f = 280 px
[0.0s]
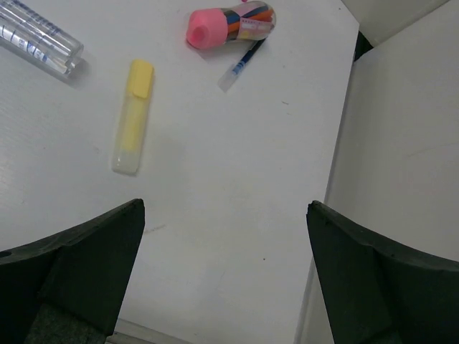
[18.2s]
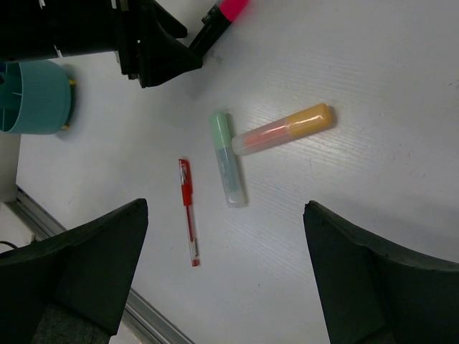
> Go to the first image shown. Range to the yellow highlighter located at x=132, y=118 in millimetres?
Around 268 millimetres
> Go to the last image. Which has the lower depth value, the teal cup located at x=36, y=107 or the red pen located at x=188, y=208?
The red pen
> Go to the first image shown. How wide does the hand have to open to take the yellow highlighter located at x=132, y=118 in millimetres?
Around 25 millimetres
